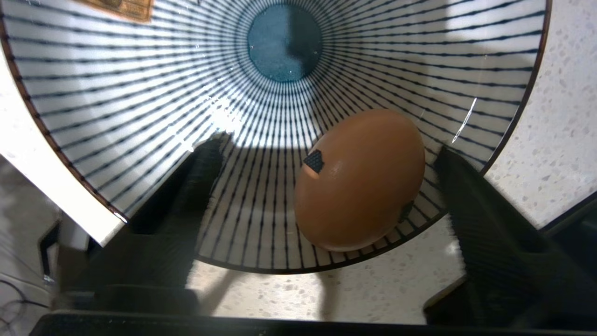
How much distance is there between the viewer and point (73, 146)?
0.11 meters

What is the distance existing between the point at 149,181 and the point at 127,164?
0.41 inches

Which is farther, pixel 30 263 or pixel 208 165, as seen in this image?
pixel 30 263

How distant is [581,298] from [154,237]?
0.10 metres

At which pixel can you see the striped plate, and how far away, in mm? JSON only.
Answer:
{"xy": [140, 94], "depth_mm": 120}

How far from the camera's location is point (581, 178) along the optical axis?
0.16 metres

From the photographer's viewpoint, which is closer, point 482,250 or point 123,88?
point 482,250

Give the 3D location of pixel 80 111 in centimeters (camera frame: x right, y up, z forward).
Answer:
(-8.1, 2.1, 11.0)

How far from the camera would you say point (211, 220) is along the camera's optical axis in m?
0.13

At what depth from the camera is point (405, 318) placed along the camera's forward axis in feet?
0.58

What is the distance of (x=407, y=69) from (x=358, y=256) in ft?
0.26

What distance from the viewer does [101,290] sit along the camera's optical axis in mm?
63

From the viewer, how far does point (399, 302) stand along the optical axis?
172 mm

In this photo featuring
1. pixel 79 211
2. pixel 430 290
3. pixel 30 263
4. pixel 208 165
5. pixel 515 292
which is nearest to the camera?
pixel 515 292

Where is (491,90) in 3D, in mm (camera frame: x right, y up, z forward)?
(72, 29, 113)

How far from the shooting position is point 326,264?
0.12 meters

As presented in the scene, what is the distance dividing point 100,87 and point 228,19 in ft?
0.18

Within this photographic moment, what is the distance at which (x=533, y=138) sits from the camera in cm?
15.1
